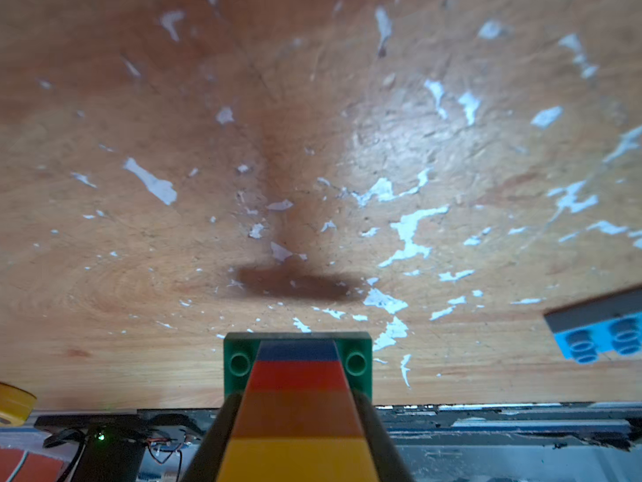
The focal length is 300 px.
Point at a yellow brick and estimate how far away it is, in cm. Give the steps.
Pixel: (311, 475)
Edges: (218, 475), (376, 475)
Apparent span = 376 - 218 = 158 px
Real span ≈ 3.2 cm
Depth = focal length · real span / apparent span = 300 · 3.2 / 158 = 6.1 cm
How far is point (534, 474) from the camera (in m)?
0.43
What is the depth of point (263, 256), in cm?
12.8
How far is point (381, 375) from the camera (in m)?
0.21
